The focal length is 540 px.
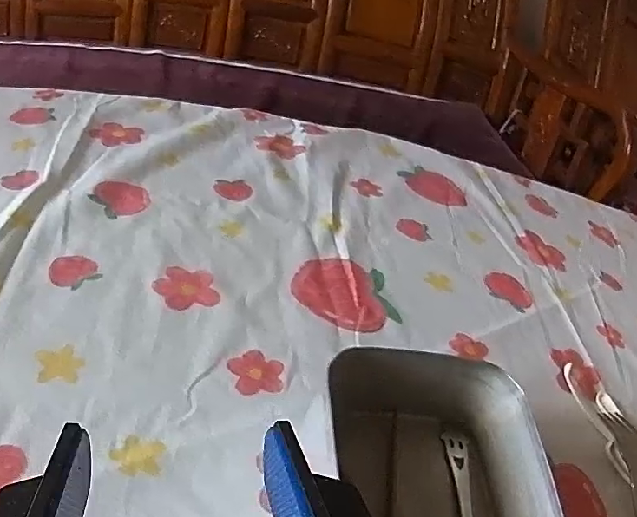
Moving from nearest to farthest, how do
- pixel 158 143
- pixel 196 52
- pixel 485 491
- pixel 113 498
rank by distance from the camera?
1. pixel 113 498
2. pixel 485 491
3. pixel 158 143
4. pixel 196 52

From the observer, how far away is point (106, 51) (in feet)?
3.371

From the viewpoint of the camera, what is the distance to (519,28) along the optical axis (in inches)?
49.78

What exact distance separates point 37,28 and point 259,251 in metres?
1.049

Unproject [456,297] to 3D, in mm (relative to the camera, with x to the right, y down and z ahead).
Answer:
(115, 30, 429)

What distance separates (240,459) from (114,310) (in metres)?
0.128

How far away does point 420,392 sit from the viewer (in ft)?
0.975

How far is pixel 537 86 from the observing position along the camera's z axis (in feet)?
3.582

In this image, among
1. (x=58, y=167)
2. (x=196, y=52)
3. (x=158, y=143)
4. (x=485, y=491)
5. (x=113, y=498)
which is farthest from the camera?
(x=196, y=52)

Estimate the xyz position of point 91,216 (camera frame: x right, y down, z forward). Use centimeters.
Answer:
(-17.3, -3.5, 38.5)

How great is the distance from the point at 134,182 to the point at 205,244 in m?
0.101

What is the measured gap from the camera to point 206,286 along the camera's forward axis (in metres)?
0.356

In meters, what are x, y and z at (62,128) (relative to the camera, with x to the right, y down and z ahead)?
(-0.254, -0.138, 0.488)

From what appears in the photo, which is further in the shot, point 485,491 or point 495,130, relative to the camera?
point 495,130

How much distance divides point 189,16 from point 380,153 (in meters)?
0.751

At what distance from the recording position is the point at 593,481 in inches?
12.38

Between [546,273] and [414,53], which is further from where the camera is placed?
[414,53]

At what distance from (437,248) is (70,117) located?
39.4 centimetres

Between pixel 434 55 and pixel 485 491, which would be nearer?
pixel 485 491

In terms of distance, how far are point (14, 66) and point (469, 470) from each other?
3.400 ft

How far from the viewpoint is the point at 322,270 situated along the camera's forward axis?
40.7 cm

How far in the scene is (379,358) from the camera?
27.7cm

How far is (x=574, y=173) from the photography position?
935 millimetres
